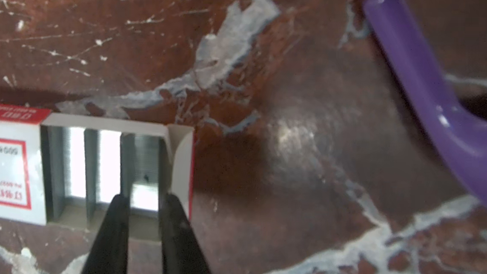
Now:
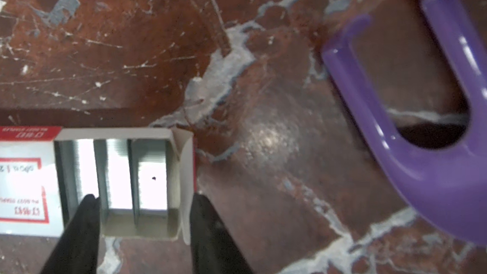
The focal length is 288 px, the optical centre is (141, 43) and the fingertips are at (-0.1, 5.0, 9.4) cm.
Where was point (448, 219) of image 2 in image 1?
out of view
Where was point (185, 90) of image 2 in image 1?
[197, 50]
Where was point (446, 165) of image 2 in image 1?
out of view
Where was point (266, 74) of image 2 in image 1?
[292, 31]
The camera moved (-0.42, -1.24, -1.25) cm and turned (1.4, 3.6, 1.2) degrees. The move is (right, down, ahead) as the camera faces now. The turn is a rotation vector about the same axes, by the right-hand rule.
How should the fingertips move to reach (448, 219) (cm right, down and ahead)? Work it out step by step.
Same point in image 1: out of view, so can't triangulate
Estimated depth ~ 9.2 cm
Right of the camera ~ 9.9 cm
Down from the camera ~ 5.3 cm
Offset = (right, down, depth) - fingertips = (9.9, 5.3, 9.2) - (-0.1, 5.0, 9.4) = (10.0, 0.3, -0.2) cm
Between the fingers? no
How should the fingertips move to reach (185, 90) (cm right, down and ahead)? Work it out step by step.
Same point in image 1: (197, 50)
Lens distortion: small, but non-square pixels can throw off triangulation
Estimated depth ~ 10.7 cm
Right of the camera ~ 1.6 cm
Down from the camera ~ 1.6 cm
Offset = (right, down, depth) - fingertips = (1.6, 1.6, 10.7) - (-0.1, 5.0, 9.4) = (1.7, -3.4, 1.3) cm
Between the fingers? no
